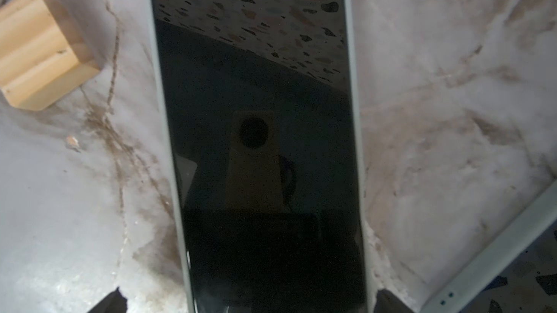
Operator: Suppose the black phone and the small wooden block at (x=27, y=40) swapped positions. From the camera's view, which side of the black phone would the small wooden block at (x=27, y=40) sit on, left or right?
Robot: Right.
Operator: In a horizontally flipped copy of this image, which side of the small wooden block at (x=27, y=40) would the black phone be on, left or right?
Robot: Left.
